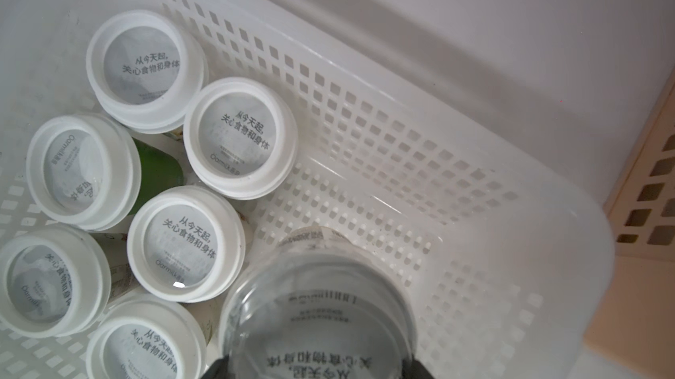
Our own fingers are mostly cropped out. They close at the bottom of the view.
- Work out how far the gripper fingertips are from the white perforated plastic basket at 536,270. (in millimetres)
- 142 mm
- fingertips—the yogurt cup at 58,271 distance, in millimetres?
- 193 mm
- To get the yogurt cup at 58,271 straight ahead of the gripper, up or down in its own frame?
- down
